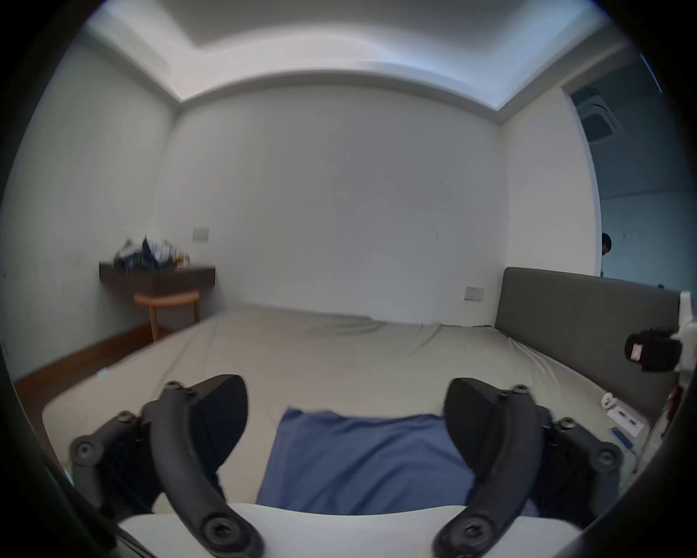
What's the camera's distance to pixel (443, 330)?
Around 1.32 meters.

Depth to pixel (447, 290), please.
It's roughly 1.41 meters from the lens.

Say the depth of pixel (254, 210).
Around 1.36 meters.

Please tell me the depth of pixel (351, 190) as seen from the camera.
Pixel (351, 190) sits about 1.34 meters away.

What is the distance between pixel (408, 118) and pixel (252, 241), measured point to point?
Around 1.55 meters.

What depth would a depth sensor at the camera report for pixel (408, 118)?
Roughly 1.27 meters.

